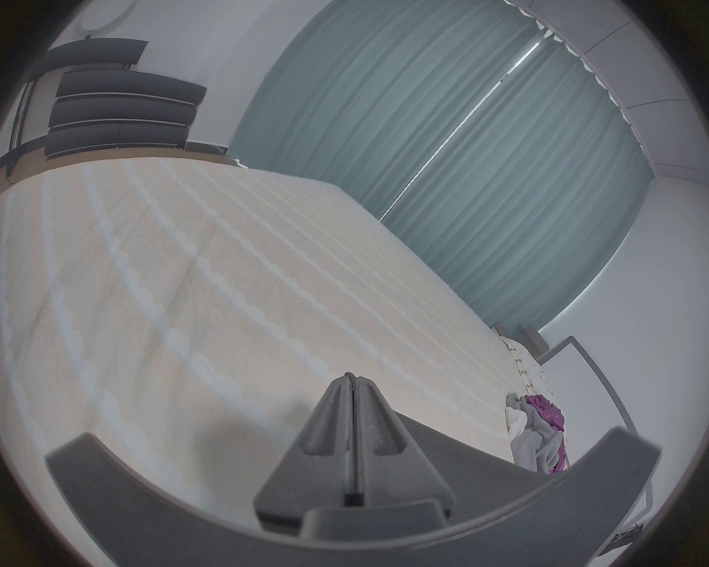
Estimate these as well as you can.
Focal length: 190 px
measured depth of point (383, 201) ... 1.323 metres
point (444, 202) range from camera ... 1.204 metres
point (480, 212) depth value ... 1.150 metres
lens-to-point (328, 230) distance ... 0.487 metres
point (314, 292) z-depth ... 0.277 metres
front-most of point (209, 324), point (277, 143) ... point (209, 324)
